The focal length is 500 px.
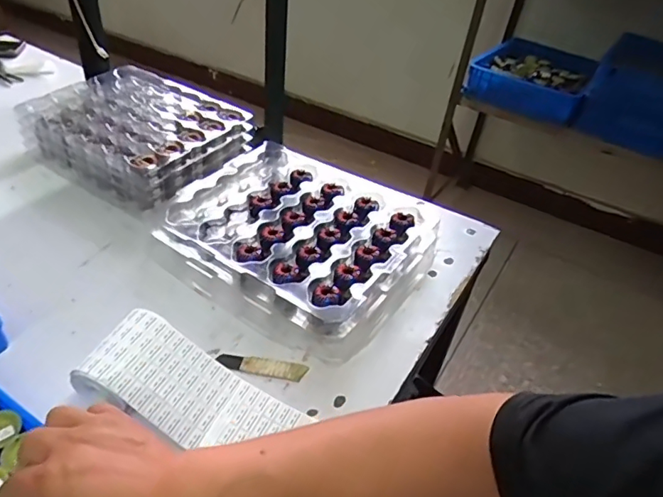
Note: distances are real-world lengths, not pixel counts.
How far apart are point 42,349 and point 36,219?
0.252 meters

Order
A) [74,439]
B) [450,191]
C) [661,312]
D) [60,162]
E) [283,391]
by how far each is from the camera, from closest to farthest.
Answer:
[74,439] → [283,391] → [60,162] → [661,312] → [450,191]

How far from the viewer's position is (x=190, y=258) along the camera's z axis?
23.90 inches

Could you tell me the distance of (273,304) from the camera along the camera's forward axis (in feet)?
1.826

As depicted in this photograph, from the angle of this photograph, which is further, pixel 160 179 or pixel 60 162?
pixel 60 162

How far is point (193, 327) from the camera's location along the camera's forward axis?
58.0 centimetres

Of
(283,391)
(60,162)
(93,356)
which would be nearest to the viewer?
(93,356)

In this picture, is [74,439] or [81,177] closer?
[74,439]

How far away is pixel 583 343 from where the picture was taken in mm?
1609

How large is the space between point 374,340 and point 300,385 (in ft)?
0.324

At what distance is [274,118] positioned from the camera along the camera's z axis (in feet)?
2.803

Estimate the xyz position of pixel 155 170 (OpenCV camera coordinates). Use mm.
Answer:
(-245, -108, 685)

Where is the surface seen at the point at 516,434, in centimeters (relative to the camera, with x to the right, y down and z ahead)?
(12.2, 12.4, 34.3)

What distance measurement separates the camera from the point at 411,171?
2.316 metres

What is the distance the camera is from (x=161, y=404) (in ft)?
1.508

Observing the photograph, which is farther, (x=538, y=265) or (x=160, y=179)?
(x=538, y=265)

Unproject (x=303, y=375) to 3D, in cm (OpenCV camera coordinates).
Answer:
(-3.0, 13.4, 52.9)

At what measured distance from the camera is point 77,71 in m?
1.023

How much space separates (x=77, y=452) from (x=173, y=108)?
24.74 inches

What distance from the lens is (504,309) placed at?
1682mm

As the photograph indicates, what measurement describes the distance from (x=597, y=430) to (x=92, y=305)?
52.3 centimetres

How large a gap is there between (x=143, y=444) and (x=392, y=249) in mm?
349

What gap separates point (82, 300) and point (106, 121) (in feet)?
1.120
